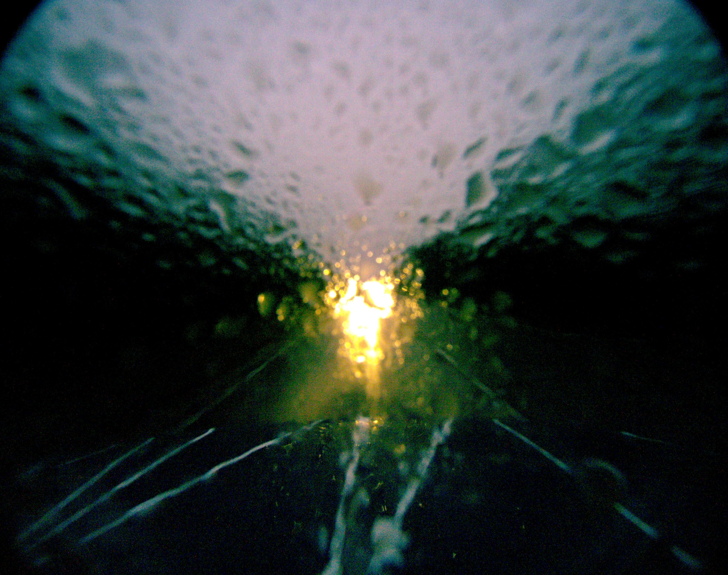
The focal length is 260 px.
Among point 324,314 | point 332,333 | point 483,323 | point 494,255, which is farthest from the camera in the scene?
point 494,255

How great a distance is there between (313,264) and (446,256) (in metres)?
21.9

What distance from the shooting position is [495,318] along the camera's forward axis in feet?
39.2

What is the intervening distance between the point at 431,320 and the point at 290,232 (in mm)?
42149

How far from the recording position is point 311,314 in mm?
17181

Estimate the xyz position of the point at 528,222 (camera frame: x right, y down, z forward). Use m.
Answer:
(12.41, -5.14, 19.48)

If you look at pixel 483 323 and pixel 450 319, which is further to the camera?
pixel 450 319

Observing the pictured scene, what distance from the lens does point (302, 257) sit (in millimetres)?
45677

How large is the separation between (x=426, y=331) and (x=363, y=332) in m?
2.33

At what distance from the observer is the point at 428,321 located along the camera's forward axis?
11717mm

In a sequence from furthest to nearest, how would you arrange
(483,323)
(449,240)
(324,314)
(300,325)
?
(449,240)
(324,314)
(300,325)
(483,323)

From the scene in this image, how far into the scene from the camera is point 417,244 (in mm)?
66200

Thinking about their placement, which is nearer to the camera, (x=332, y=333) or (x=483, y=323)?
(x=332, y=333)

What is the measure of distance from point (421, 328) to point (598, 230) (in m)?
9.99

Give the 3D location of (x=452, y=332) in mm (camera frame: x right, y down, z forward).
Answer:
(3045, 1495, 8985)

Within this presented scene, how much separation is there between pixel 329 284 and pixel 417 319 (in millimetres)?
40001

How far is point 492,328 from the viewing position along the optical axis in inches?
380

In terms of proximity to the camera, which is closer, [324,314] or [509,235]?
[324,314]

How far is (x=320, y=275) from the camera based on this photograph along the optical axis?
4712 centimetres

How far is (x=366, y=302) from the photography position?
77.7 ft

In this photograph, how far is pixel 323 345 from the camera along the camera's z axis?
25.0ft

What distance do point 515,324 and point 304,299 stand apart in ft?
74.8

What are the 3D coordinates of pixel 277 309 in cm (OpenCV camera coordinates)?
(-811, 176, 2350)
